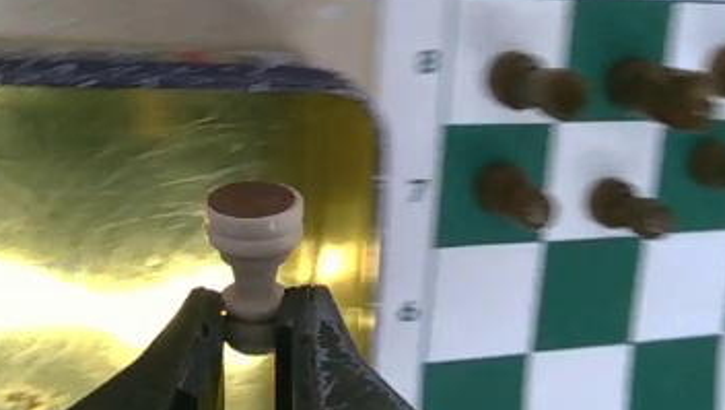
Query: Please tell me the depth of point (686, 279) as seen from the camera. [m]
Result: About 0.297 m.
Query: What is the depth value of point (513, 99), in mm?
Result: The depth is 253 mm.
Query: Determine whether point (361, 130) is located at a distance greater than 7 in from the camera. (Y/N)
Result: Y
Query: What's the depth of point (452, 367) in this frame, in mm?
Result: That's 277 mm.
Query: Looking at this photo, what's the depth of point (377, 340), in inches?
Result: Around 10.4 in.
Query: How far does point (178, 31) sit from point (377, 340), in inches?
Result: Best guess: 4.2 in.
